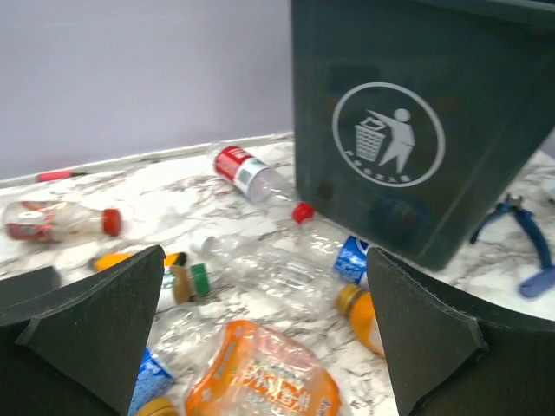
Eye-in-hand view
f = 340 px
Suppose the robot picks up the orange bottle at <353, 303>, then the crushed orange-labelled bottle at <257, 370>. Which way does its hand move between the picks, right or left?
Left.
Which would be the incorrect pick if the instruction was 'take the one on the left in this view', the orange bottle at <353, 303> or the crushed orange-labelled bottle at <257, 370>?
The orange bottle.
